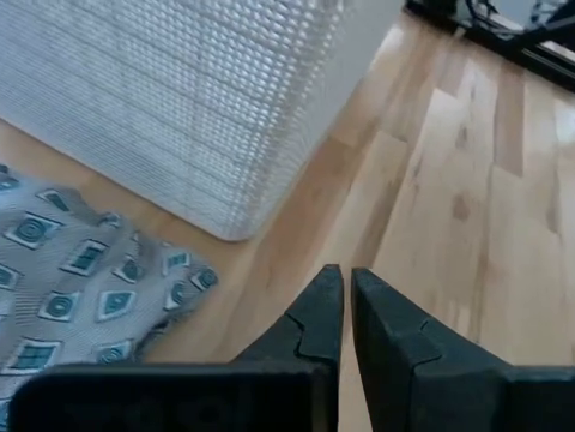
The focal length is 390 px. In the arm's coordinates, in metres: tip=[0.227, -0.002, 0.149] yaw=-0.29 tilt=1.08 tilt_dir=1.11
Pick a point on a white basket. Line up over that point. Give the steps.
White basket: pixel (186, 91)
Spot straight below the gripper: (253, 420)
Gap right in the image ~ -0.068 m
Gap up in the image ~ 0.116 m
Image right, in the arm's axes = (cos(yaw), sin(yaw)) = (cos(-0.29), sin(-0.29)) = (0.958, -0.286)
Image up, in the arm's axes = (-sin(yaw), cos(yaw)) = (0.286, 0.958)
Move = gap right * image right + gap up * image up = -0.068 * (0.958, -0.286) + 0.116 * (0.286, 0.958) = (-0.032, 0.131) m
Target = tip + move = (0.227, -0.002) + (-0.032, 0.131) = (0.195, 0.129) m
Distance to move = sqrt((-0.032)**2 + 0.131**2) = 0.135 m
Lined up to begin with (within 0.02 m)? 0.135 >= 0.02, so no
